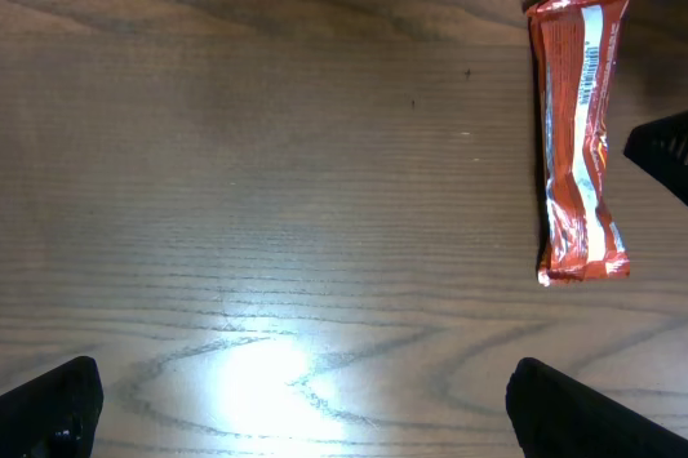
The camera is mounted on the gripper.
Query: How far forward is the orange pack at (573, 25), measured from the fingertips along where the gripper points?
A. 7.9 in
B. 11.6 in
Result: A.
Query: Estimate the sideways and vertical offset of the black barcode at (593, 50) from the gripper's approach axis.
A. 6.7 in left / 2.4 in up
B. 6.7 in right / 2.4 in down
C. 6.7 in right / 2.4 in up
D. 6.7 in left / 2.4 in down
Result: C.
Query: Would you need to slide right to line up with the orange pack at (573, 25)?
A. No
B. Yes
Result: B.
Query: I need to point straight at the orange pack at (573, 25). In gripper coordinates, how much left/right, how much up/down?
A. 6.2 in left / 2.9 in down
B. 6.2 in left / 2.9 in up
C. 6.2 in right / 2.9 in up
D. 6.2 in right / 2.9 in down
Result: C.
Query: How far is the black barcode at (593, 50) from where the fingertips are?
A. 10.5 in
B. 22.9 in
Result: A.
